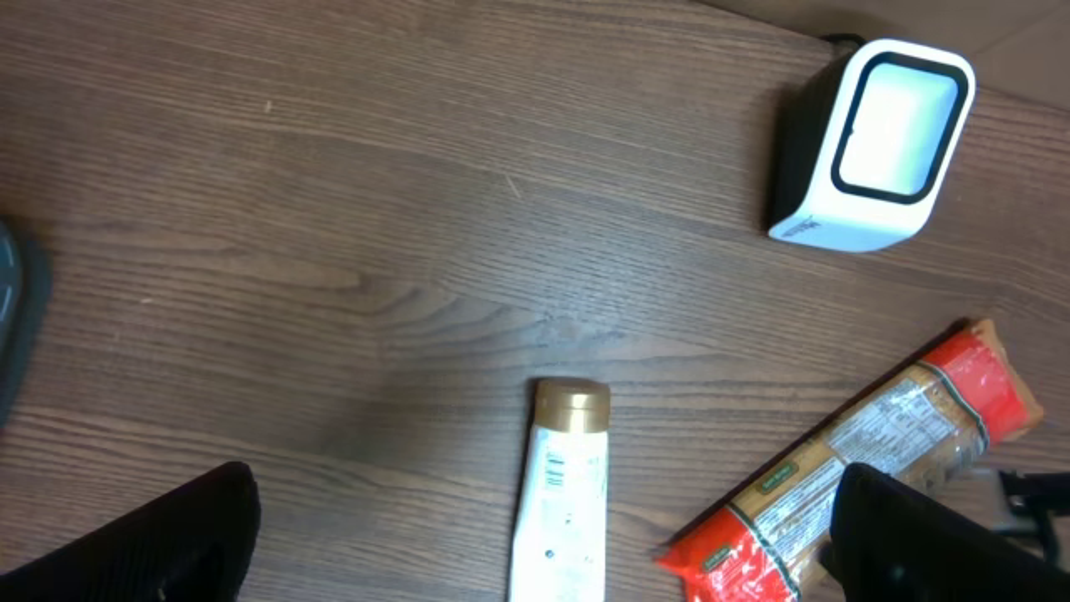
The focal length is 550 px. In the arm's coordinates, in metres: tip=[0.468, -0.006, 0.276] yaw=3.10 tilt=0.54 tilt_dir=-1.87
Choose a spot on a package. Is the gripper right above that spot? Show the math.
Package: at (953, 407)
Going straight down, the gripper lands at: (471, 377)
Offset right in the image ≈ 0.351 m
Offset up in the image ≈ -0.018 m
Image right, in the arm's axes = (cos(yaw), sin(yaw)) = (cos(3.10), sin(3.10)) = (-0.999, 0.042)
Image up, in the arm's axes = (-sin(yaw), cos(yaw)) = (-0.042, -0.999)
Move = offset right × image right + offset up × image up = 0.351 × (-0.999, 0.042) + (-0.018) × (-0.042, -0.999) = (-0.350, 0.033) m
Goal = tip + move = (0.468, -0.006) + (-0.350, 0.033) = (0.118, 0.027) m
Distance to move = √((-0.350)² + 0.033²) = 0.352 m
Lined up (within 0.02 m)? 0.352 ≥ 0.02, so no
